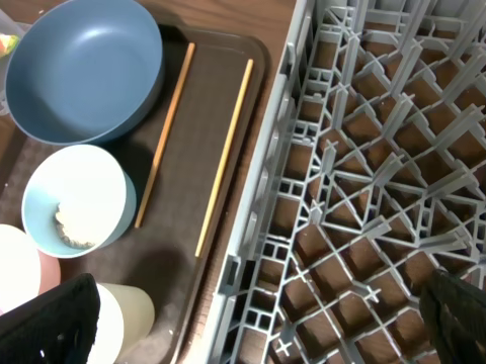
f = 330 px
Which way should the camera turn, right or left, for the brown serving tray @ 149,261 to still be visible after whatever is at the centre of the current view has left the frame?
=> left
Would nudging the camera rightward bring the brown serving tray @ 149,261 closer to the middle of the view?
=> no
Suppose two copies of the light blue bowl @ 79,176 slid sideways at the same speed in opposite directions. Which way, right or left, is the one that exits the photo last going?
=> right
